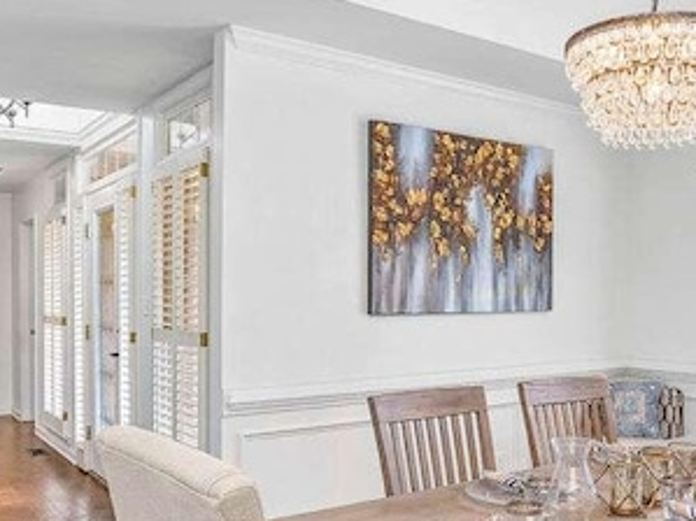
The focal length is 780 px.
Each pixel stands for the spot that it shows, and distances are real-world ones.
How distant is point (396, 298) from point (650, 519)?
2109 mm

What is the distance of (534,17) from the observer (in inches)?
145

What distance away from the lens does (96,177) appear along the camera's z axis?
6.41 metres

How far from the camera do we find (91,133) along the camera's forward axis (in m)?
6.35

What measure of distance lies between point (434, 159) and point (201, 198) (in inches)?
45.1

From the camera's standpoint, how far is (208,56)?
396 cm

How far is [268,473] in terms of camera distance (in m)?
3.57

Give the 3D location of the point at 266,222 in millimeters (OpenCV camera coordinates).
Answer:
(-339, -166, 3592)

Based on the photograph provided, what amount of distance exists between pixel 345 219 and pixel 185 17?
3.58ft

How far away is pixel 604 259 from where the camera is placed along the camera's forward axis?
15.4ft

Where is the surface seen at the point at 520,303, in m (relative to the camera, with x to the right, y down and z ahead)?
(0.98, 0.24, 4.29)

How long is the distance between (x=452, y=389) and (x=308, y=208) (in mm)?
1329

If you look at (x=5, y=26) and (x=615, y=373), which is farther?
(x=615, y=373)

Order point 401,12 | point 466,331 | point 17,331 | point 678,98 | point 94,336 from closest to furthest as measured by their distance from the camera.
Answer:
1. point 678,98
2. point 401,12
3. point 466,331
4. point 94,336
5. point 17,331

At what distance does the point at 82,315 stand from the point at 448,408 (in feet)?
15.2

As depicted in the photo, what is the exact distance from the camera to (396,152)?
387cm

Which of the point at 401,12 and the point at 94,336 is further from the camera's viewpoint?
the point at 94,336

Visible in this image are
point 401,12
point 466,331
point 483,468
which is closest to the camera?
point 483,468

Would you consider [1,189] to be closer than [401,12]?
No

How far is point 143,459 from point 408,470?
1413mm

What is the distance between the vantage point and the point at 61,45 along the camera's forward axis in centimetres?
390

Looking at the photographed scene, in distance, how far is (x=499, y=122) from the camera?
431 centimetres

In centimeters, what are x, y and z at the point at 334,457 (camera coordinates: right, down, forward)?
(-5, 93, 371)
